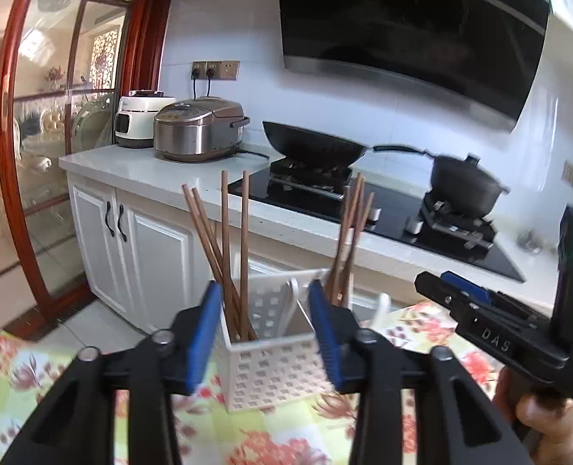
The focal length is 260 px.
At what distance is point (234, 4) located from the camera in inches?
32.25

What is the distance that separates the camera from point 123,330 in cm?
99.0

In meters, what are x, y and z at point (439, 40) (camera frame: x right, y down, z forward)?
(0.487, -0.575, 0.526)

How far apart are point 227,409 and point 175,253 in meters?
0.508

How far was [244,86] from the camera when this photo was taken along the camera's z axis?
0.975 meters

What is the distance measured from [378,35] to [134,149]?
3.325ft

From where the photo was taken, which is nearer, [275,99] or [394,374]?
[394,374]

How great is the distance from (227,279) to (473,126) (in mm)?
1041

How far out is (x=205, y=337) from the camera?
89mm

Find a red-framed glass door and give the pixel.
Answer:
(56, 158)

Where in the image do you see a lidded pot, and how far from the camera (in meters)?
[465, 183], 0.533 meters

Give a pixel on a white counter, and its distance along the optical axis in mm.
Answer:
[165,175], 645 mm

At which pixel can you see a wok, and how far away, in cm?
(313, 141), 58.7 cm

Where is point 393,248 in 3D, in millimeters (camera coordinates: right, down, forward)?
(206, 32, 470)

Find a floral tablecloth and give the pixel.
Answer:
[267, 444]

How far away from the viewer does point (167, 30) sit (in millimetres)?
948

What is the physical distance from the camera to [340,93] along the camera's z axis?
87.7 cm

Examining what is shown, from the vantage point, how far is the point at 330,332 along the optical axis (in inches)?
3.62

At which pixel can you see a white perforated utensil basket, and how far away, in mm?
(275, 372), 206 mm

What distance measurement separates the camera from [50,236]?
86.2 centimetres

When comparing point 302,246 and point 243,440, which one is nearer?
point 243,440

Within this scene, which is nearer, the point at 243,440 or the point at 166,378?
the point at 166,378

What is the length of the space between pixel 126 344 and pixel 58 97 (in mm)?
1165
